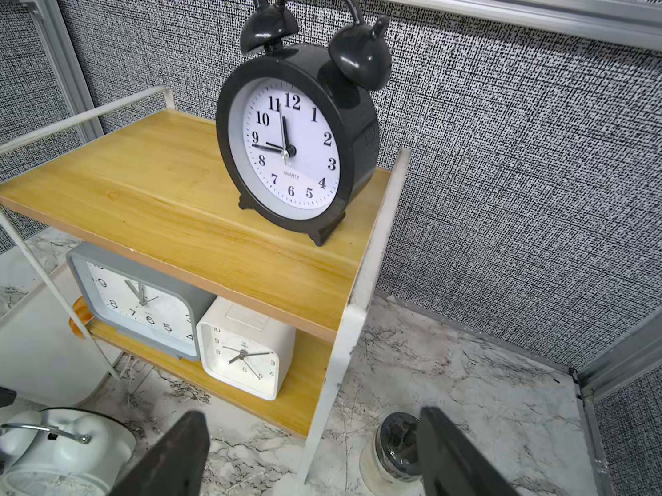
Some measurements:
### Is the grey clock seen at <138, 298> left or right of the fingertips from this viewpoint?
left

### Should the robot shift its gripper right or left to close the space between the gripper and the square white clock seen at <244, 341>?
left

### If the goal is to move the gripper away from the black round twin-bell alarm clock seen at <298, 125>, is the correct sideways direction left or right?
right

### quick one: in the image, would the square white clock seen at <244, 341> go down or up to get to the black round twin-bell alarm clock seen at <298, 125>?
up

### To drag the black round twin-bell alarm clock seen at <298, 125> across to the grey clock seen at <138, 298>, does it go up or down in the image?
down

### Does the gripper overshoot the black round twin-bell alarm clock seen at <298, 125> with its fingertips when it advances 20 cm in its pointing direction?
yes

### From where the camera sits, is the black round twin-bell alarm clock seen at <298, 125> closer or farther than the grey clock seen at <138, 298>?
closer

